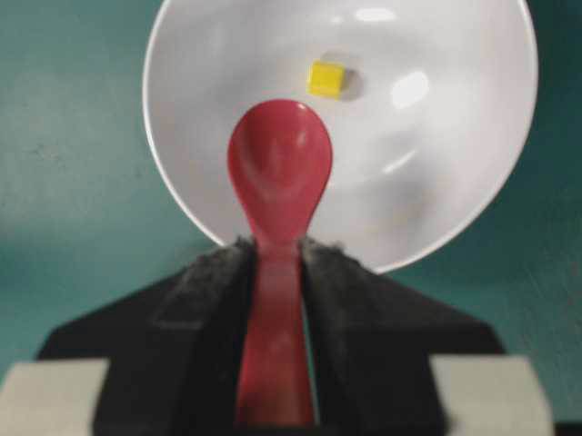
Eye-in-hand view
**Identify the one closer to the camera: the spot at pixel (482, 308) or the spot at pixel (138, 161).
A. the spot at pixel (482, 308)
B. the spot at pixel (138, 161)**
A

**Depth estimate for the spot at pixel (25, 175), please.
A. 8.6 centimeters
B. 17.4 centimeters
C. 4.3 centimeters
D. 35.0 centimeters**
D

**Which is closer to where the photo was taken from, the spot at pixel (15, 159) or the spot at pixel (529, 141)?
A. the spot at pixel (15, 159)
B. the spot at pixel (529, 141)**
B

